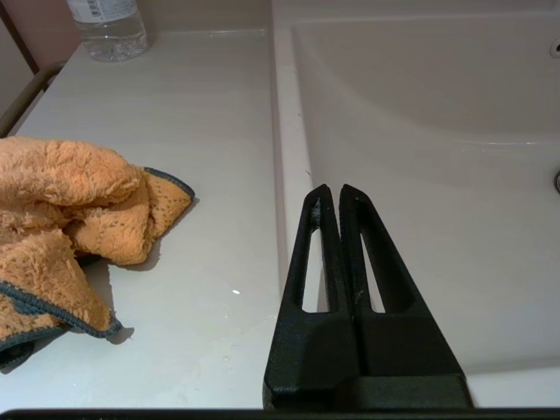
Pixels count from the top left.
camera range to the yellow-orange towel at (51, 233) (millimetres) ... 201
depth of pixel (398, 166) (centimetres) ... 35.5
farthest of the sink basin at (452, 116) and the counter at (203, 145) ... sink basin
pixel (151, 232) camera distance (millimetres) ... 247
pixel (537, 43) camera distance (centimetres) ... 35.0
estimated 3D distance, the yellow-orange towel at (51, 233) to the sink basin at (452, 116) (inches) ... 14.4
